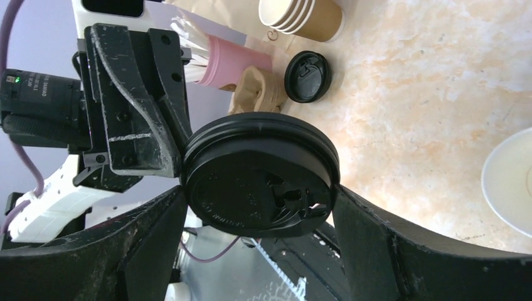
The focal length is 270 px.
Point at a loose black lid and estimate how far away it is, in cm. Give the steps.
Pixel: (307, 76)
Edges: (307, 51), (307, 102)
Apparent size = 102 - 51 = 51 px
Physical size ≈ 9.2 cm
Depth = focal length · physical size / apparent size = 270 · 9.2 / 51 = 48.7 cm
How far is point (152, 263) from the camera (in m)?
0.10
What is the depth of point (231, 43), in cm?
57.9
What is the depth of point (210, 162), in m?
0.13
